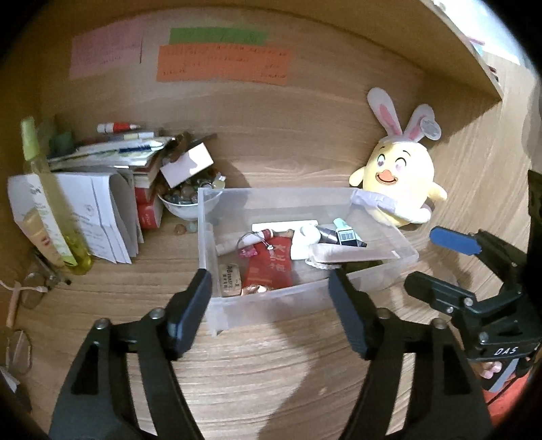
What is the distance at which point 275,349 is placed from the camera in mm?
185

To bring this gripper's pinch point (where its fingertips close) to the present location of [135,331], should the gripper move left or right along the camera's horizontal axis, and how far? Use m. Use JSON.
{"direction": "left", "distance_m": 0.055}

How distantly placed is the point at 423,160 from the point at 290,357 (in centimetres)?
37.8

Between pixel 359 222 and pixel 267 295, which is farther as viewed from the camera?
pixel 359 222

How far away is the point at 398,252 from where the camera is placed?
0.250 metres

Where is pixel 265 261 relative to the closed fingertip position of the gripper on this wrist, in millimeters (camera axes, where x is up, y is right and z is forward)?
(-20, -6, 133)

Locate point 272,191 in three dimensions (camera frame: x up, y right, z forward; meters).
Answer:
(0.038, 0.002, 0.285)

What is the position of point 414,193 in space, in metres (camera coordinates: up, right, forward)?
(0.046, 0.254, 0.304)

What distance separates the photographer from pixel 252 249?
0.888 ft

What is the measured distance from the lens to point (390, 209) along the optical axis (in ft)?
1.020

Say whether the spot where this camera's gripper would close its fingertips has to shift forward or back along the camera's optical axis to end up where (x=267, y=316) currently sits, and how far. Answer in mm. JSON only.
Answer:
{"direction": "forward", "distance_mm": 63}

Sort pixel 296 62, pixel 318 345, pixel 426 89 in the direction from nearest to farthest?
pixel 318 345, pixel 296 62, pixel 426 89

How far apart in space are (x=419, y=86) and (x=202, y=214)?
52.4 centimetres

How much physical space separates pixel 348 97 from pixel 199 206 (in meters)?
0.326

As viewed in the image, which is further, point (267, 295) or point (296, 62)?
point (296, 62)

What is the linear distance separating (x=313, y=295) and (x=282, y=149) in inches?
10.65

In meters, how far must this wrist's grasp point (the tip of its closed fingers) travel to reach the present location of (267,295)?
0.037

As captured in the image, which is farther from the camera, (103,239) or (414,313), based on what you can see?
(414,313)

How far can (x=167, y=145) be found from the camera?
248mm

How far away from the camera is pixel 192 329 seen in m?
0.073

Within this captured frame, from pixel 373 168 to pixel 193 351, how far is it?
0.413m

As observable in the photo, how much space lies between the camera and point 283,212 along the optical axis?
31.6 cm

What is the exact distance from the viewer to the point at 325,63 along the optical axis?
10.86 inches

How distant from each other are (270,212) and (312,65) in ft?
0.853

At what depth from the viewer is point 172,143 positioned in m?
0.251

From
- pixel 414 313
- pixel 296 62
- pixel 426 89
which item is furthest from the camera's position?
pixel 426 89

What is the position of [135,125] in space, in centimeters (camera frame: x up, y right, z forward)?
(14.4, -21.0, 24.8)
